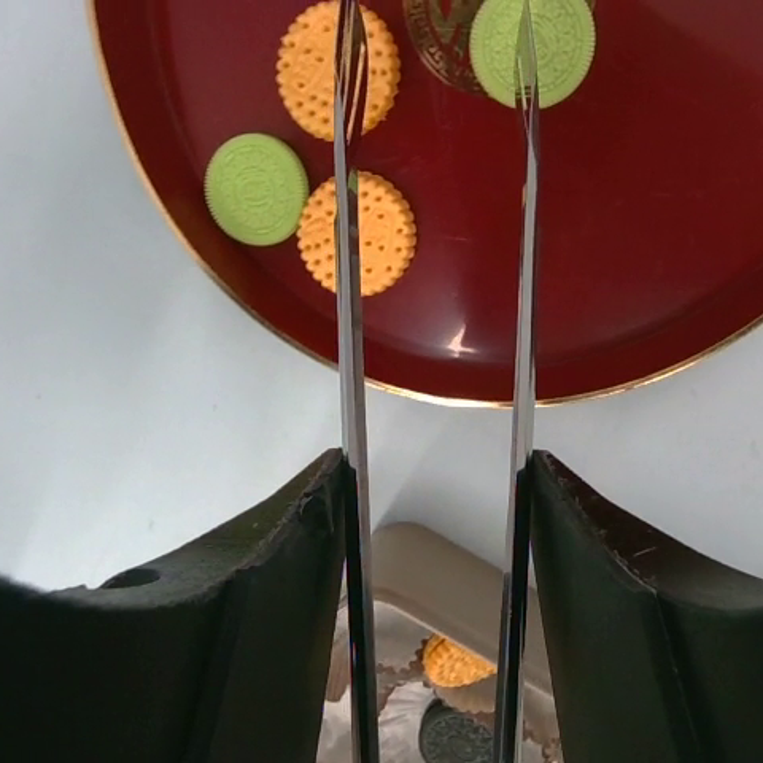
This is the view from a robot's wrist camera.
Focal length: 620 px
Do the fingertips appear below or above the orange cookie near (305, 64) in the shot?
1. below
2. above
1
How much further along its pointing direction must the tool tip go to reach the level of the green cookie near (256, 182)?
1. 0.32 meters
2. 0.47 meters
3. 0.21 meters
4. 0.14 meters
4
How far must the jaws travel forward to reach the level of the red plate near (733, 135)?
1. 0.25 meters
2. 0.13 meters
2
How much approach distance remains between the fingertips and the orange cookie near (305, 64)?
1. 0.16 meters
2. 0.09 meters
1
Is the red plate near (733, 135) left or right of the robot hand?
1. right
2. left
1
